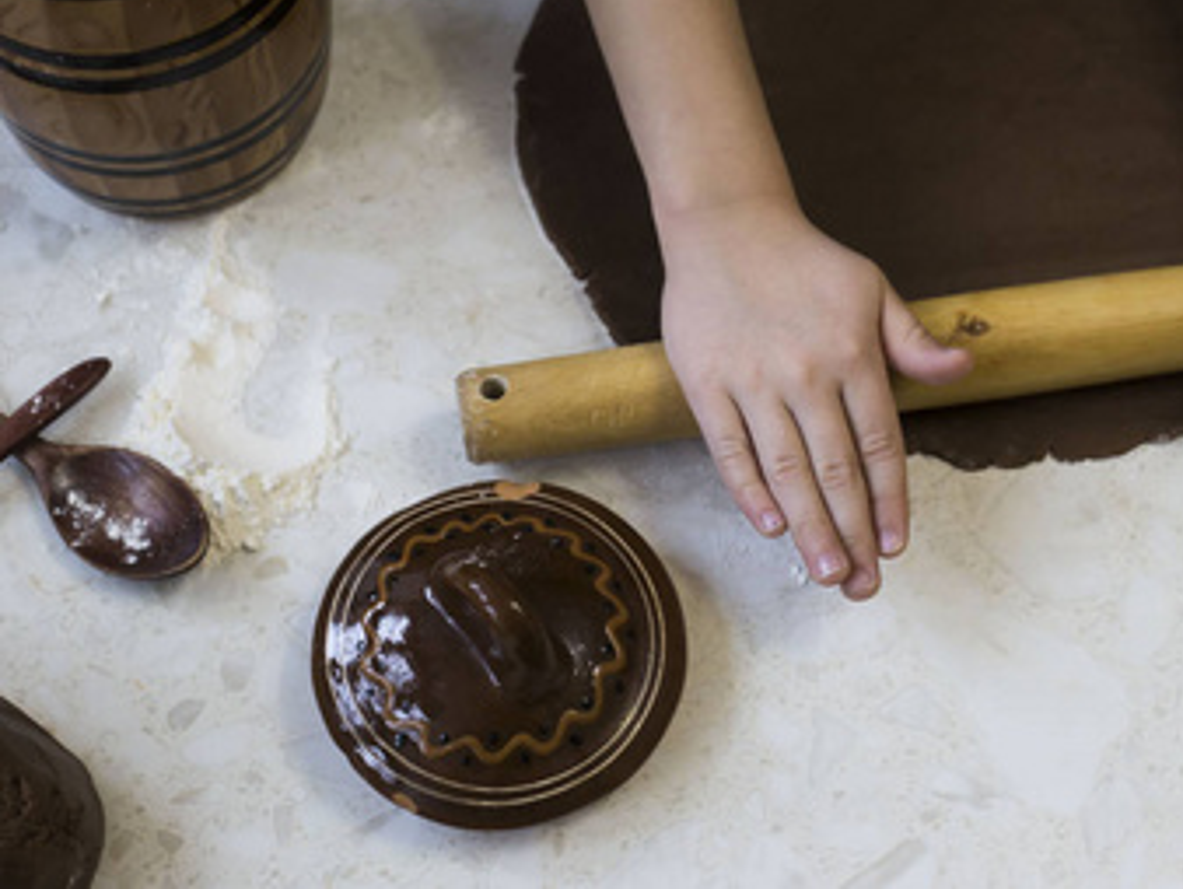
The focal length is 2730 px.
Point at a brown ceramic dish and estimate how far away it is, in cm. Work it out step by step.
Pixel: (498, 656)
Edge pixels: (316, 694), (680, 617)
Apparent span = sqrt((680 - 316)**2 + (694 - 617)**2) = 372 px
Actual span ~ 13.5 cm
Distance from the camera = focal length * actual span / apparent span = 2730 * 13.5 / 372 = 99.1 cm
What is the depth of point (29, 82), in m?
1.004
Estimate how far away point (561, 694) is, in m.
0.988
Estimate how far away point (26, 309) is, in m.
1.099
